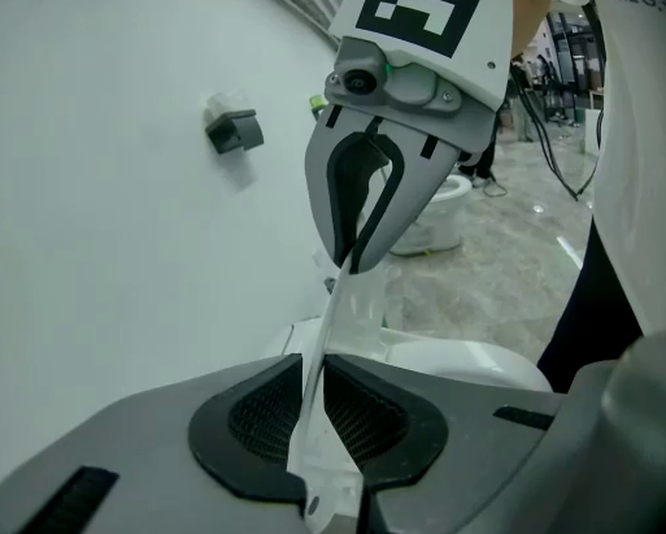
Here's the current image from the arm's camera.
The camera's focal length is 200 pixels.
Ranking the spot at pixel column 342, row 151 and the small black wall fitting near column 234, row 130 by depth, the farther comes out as the small black wall fitting near column 234, row 130.
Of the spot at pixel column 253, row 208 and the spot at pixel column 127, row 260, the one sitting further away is the spot at pixel column 253, row 208.
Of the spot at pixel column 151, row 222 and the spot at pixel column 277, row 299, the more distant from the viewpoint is the spot at pixel column 277, row 299.
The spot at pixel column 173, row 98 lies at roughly 35.6 cm from the camera.
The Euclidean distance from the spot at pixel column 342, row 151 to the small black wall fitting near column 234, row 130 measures 60.8 cm.
